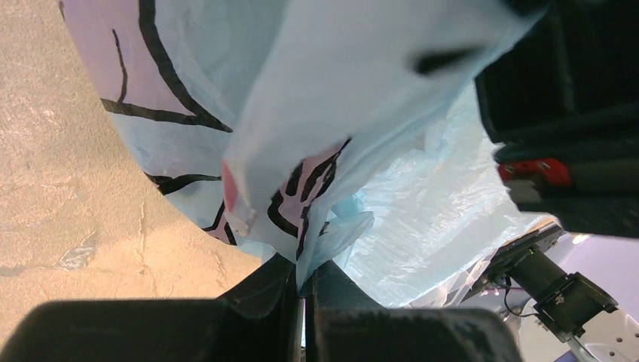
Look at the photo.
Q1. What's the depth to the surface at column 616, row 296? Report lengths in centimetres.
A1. Estimated at 69.0 centimetres.

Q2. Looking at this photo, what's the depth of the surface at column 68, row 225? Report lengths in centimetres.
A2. Its depth is about 14.9 centimetres.

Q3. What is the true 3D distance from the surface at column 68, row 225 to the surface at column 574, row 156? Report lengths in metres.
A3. About 0.194 metres.

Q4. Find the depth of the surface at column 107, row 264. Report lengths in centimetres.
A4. Looks like 17.3 centimetres.

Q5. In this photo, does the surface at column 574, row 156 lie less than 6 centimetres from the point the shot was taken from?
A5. no

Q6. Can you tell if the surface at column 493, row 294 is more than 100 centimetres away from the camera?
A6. no

